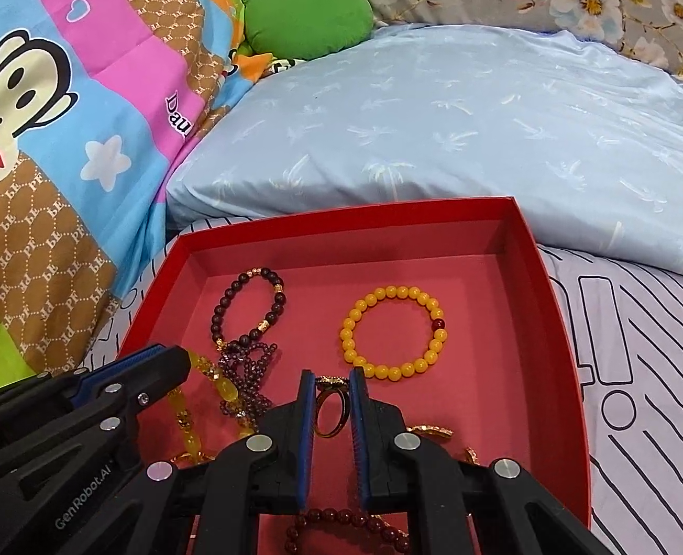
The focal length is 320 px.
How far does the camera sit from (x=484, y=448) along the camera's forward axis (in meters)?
0.131

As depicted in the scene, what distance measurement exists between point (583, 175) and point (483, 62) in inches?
14.54

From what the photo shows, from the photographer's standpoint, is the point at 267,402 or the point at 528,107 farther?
the point at 528,107

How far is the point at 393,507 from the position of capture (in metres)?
0.059

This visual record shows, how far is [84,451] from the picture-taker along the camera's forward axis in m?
0.056

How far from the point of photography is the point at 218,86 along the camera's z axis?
1.467ft

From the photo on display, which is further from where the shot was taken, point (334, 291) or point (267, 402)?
point (334, 291)

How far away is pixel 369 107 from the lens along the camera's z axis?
339mm

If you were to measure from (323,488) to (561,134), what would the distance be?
0.350 meters

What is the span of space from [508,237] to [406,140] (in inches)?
5.45

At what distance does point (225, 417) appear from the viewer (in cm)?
17.3

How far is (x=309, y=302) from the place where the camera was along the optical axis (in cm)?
21.7

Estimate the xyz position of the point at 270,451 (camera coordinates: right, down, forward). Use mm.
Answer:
(-17, 41, 69)

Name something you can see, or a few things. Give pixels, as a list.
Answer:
- strand (227, 389)
- gold ring (329, 410)

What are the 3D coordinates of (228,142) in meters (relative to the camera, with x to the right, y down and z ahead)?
(-0.140, -0.172, 0.366)

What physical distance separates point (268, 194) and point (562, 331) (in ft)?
0.822

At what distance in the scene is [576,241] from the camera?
185mm
